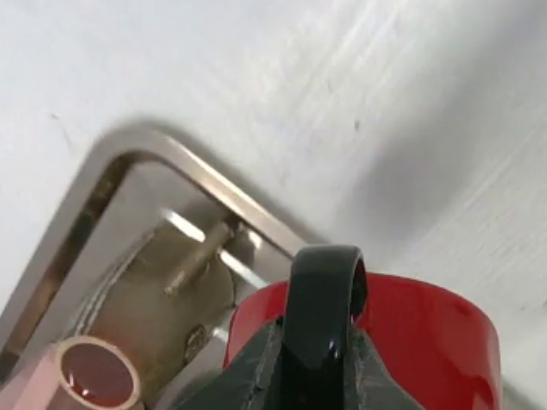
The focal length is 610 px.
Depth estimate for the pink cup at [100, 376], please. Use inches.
From the lens, the pink cup at [100, 376] is about 10.6 inches away.

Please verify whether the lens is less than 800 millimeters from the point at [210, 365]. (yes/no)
yes

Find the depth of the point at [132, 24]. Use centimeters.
The camera sees the point at [132, 24] at a depth of 30.1 centimeters.

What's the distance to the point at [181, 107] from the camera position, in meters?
Along the camera's viewing axis, the point at [181, 107] is 0.309 meters out.

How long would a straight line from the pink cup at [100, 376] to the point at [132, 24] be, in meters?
Going straight from the pink cup at [100, 376] to the point at [132, 24] covers 0.162 meters.

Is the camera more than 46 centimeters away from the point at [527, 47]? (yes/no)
no

